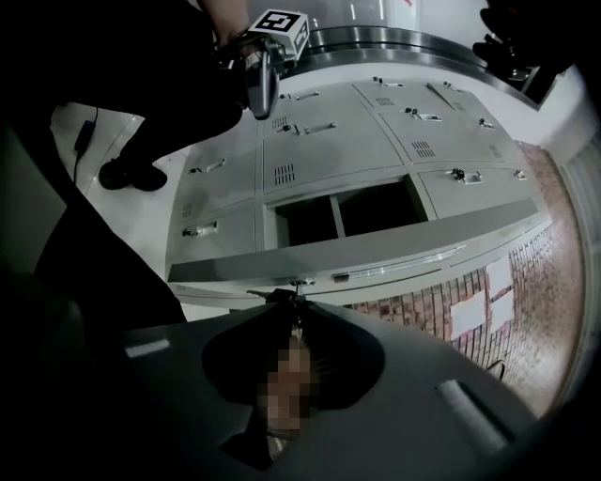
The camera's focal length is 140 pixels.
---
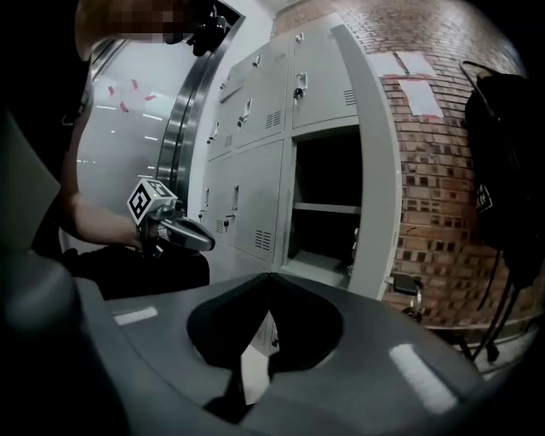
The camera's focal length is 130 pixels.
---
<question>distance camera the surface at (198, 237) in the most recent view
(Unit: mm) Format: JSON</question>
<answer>{"result_mm": 199}</answer>
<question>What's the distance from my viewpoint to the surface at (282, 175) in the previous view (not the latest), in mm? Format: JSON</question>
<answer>{"result_mm": 415}</answer>
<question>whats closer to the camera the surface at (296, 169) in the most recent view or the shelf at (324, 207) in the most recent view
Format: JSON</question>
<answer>{"result": "shelf at (324, 207) in the most recent view"}</answer>
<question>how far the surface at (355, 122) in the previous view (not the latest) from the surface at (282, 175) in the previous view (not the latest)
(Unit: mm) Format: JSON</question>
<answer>{"result_mm": 331}</answer>
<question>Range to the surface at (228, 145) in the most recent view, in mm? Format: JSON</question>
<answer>{"result_mm": 600}</answer>
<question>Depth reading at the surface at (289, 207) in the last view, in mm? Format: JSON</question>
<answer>{"result_mm": 396}</answer>
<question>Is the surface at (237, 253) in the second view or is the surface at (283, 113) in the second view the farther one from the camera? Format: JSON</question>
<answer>{"result": "surface at (237, 253) in the second view"}</answer>
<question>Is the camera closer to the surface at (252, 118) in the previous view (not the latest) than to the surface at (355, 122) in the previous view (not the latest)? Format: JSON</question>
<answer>{"result": false}</answer>
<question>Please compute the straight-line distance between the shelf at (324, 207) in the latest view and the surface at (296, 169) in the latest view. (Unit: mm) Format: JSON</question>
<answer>{"result_mm": 159}</answer>
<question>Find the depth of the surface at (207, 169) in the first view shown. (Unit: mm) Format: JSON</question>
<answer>{"result_mm": 512}</answer>
